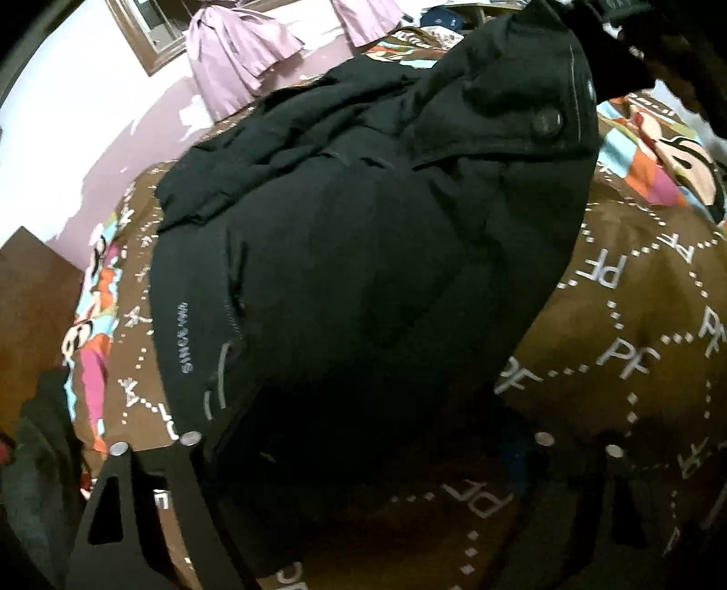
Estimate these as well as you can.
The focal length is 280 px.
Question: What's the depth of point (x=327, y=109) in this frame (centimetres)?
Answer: Looking through the camera, point (x=327, y=109) is about 28.8 centimetres away.

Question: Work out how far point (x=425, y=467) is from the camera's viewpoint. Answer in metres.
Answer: Point (x=425, y=467) appears at a camera distance of 0.100 metres.

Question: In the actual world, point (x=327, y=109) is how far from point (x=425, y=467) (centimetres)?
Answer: Between point (x=327, y=109) and point (x=425, y=467), the distance is 37.5 centimetres.

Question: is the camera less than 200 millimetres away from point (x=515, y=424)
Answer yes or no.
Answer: yes

